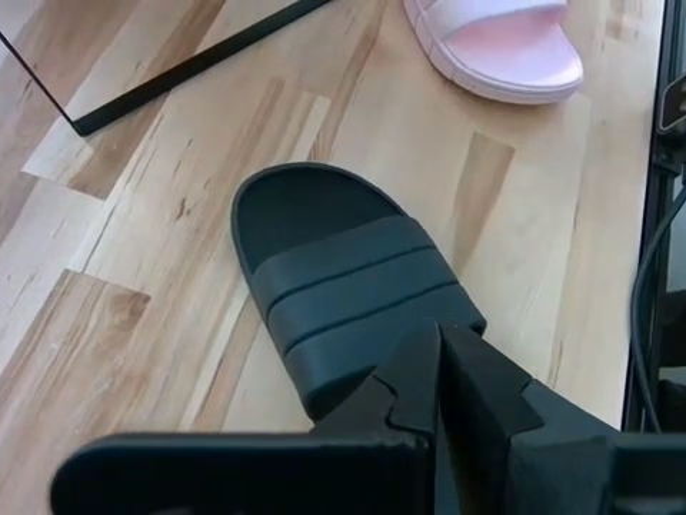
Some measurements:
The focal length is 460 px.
> Which of the black slide near (345, 265) or the pink slide near (493, 42) could be slid left, as the camera sees it, without getting any closer to the other? Return JSON.
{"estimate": "the black slide"}
> To guard the pink slide near (493, 42) against a sideways collision with the black slide near (345, 265), on which side of the pink slide near (493, 42) should a bumper go, right or left? Return JSON.
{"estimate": "left"}
> If this were one lens of a stereo pair, which would show the larger disparity between left and right images: the pink slide near (493, 42) or the black slide near (345, 265)? Return JSON.
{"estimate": "the black slide"}
> Is the claim 'the pink slide near (493, 42) is nearer the camera than the black slide near (345, 265)' false? Return JSON.
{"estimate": "yes"}
